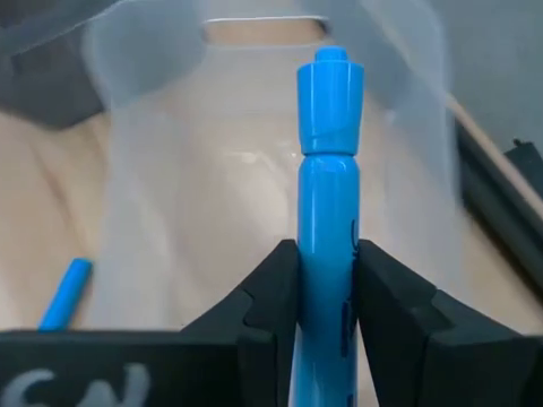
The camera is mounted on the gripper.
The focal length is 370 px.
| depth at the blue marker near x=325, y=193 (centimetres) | 9.6 |
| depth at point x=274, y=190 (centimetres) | 21.3 |
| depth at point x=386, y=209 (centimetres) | 20.1 |
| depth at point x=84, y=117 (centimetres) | 23.4 |
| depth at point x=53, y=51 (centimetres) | 17.8 |
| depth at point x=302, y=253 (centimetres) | 9.8 |
